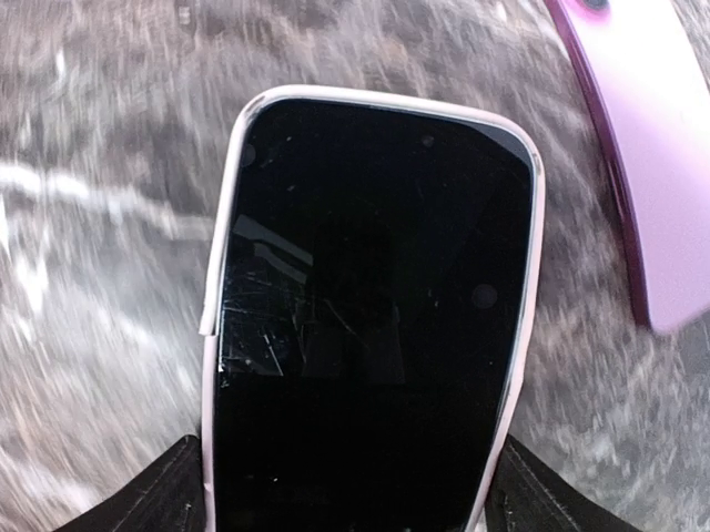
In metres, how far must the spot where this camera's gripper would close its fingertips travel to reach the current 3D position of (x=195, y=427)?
0.043

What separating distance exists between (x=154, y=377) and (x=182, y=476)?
0.029 m

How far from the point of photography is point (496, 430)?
0.091 metres

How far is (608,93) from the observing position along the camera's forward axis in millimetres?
90

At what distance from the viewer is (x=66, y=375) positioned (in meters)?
0.093

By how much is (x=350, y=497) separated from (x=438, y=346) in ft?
0.159

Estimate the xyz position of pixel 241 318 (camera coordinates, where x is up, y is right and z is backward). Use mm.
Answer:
(-12, -25, -89)

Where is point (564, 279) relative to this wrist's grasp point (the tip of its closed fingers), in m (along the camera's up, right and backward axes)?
(0.048, 0.064, -0.005)

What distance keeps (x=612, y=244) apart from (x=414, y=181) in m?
0.070

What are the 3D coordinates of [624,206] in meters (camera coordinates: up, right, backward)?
(0.019, 0.087, -0.095)

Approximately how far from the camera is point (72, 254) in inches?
3.60

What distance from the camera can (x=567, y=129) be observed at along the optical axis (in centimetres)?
9.7

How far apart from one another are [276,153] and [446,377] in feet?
0.226

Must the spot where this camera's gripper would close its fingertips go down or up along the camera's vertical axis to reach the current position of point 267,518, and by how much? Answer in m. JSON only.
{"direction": "down", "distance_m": 0.020}

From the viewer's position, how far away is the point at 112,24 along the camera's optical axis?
3.48 inches

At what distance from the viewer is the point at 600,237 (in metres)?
0.099

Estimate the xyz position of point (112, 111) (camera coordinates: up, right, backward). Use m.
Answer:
(0.045, -0.067, -0.090)

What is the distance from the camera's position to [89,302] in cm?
9.2

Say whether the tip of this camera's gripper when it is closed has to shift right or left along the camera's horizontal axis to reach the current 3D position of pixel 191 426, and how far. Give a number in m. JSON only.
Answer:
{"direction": "left", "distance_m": 0.044}

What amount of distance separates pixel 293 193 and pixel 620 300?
10.5cm

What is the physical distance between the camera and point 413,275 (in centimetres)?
8.9

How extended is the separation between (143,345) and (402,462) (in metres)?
0.077
